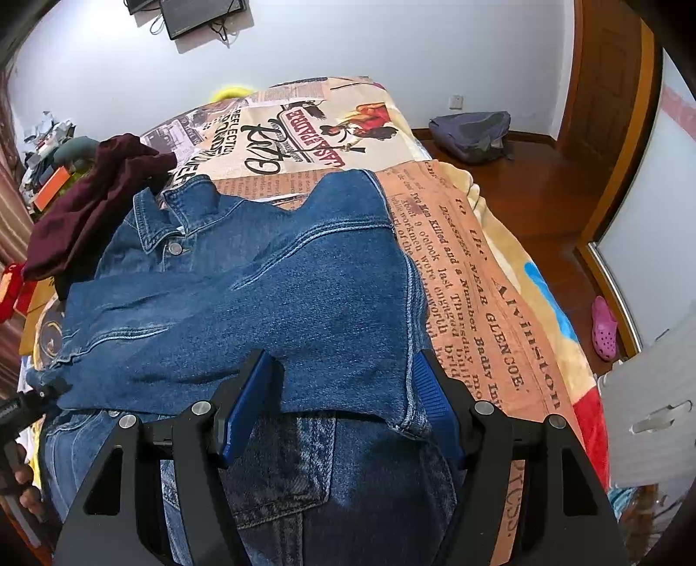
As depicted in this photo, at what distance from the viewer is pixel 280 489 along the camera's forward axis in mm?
89

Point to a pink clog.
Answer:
[604, 327]

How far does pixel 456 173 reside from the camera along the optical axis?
312 millimetres

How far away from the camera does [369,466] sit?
98mm

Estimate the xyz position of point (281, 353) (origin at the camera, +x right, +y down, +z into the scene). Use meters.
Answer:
(-0.027, 0.031, 0.122)

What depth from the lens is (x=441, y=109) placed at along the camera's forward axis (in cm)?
122.7

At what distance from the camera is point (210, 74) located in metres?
0.923

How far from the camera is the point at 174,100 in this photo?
982 mm

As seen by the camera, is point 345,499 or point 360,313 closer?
point 345,499

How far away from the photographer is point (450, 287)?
0.172 m

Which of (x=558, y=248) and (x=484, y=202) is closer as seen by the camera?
(x=484, y=202)

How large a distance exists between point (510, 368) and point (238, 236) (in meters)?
0.287

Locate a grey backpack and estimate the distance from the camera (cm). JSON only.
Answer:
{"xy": [472, 135], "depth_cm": 106.1}

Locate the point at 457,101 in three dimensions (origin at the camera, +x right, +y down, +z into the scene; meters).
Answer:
(0.686, -1.088, 1.172)

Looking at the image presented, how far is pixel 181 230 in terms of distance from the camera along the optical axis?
287mm

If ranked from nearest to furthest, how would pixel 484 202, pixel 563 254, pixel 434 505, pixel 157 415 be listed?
pixel 434 505
pixel 157 415
pixel 484 202
pixel 563 254

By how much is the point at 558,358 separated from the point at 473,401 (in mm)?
151

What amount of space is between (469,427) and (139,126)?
6.054ft

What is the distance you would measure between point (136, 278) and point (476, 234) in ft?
1.242

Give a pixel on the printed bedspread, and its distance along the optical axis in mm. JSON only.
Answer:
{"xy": [500, 279], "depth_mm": 202}

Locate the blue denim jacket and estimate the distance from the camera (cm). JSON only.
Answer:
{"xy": [269, 296], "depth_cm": 13.9}

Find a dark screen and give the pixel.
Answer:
[200, 15]
